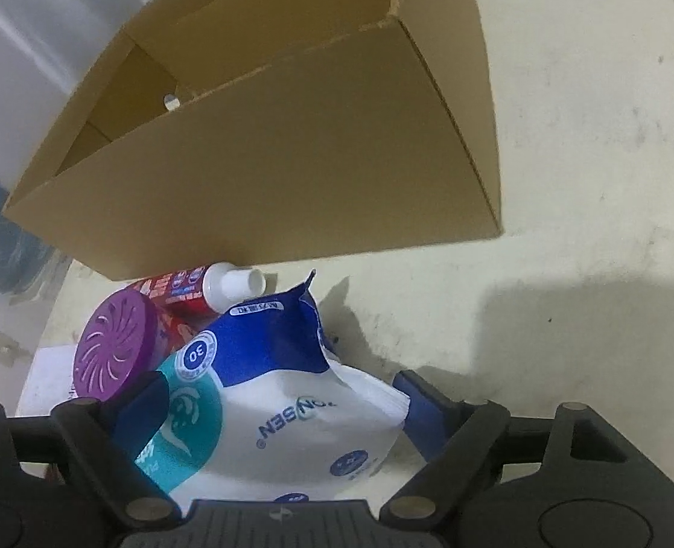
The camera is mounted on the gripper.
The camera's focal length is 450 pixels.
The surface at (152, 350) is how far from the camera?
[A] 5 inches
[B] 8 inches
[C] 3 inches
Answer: B
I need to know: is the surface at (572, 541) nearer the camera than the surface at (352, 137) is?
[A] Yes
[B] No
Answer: A
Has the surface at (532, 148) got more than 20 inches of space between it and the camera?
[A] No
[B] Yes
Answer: A
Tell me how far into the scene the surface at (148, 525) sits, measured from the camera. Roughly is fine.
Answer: 2 inches
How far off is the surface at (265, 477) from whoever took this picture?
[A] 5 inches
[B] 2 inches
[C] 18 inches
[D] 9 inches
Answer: A
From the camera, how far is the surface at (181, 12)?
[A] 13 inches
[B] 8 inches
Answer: A
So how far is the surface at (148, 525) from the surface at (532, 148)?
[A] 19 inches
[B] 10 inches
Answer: B
